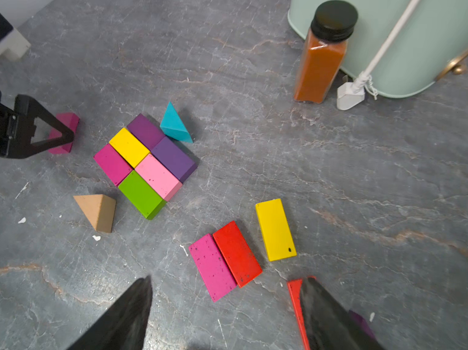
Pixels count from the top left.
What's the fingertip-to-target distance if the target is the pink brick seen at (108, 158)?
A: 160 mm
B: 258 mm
B
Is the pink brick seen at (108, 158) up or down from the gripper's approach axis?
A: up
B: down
B
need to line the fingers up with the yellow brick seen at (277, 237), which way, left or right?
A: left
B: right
B
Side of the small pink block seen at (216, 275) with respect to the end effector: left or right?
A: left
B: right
A
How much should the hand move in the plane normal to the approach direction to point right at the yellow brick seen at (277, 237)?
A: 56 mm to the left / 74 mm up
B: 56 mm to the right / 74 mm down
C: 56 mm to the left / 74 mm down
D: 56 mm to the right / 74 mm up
B
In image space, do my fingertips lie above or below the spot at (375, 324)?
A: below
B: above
B
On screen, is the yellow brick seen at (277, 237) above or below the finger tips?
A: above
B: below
A
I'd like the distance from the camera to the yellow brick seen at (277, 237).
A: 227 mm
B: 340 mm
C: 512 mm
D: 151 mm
A
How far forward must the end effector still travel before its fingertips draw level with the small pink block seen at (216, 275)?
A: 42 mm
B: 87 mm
B
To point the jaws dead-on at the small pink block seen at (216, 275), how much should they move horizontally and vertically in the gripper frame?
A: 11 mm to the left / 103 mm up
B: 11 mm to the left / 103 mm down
B
